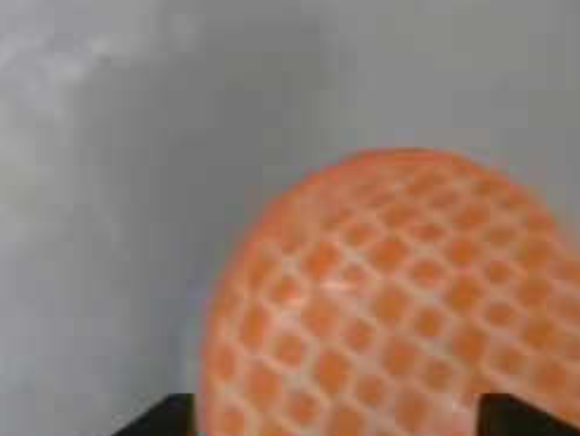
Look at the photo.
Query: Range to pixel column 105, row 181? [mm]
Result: About 227 millimetres.
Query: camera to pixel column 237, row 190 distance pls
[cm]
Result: I'd estimate 24.5 centimetres.
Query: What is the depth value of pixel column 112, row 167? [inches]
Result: About 9.0 inches.
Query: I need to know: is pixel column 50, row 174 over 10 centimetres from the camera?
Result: Yes.
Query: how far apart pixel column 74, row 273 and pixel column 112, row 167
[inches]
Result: The distance is about 1.4 inches.
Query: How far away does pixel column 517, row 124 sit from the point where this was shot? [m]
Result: 0.306 metres.
